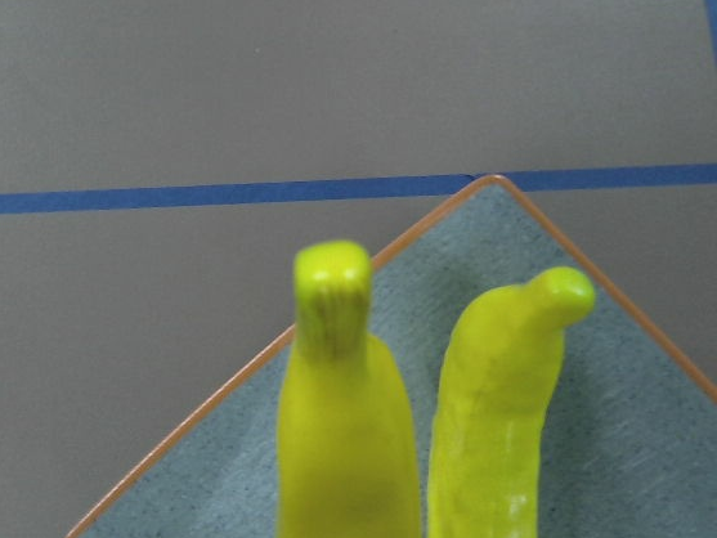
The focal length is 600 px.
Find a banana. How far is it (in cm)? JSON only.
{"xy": [503, 355], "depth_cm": 19.0}
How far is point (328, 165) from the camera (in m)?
0.292
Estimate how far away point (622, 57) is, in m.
0.300
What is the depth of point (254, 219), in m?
0.287
